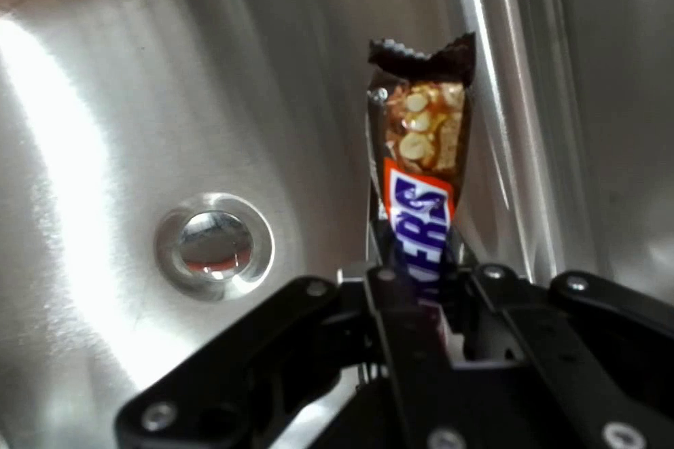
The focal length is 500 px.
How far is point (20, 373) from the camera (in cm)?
29.5
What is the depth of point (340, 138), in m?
0.271
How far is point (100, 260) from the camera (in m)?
0.283
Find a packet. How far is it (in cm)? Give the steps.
Position in the image: (418, 104)
Edge pixels: (371, 172), (463, 178)
Apparent size = √((463 - 371)² + (178 - 172)²) = 92 px
Physical size ≈ 2.6 cm
Depth = focal length · physical size / apparent size = 500 · 2.6 / 92 = 14.1 cm
